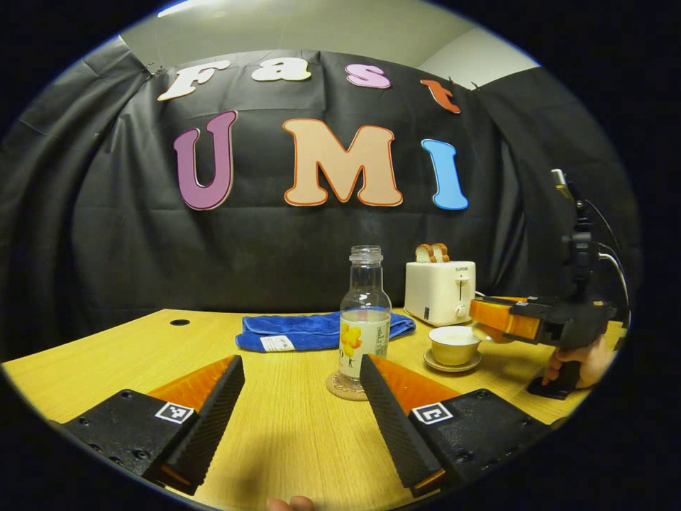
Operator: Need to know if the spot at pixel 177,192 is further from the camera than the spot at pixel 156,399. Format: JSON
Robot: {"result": true}
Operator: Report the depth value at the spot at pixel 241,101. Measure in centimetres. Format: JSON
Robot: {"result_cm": 54.9}
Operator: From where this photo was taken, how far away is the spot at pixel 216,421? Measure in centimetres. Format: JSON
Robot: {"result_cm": 6.6}
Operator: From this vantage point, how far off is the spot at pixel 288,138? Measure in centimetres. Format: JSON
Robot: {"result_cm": 58.1}
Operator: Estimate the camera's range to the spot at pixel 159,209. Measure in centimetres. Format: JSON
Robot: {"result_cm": 50.8}
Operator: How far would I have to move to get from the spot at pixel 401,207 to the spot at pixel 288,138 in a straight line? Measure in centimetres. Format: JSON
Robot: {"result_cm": 41.3}
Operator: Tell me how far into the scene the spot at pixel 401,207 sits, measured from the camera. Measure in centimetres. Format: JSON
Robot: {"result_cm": 66.9}
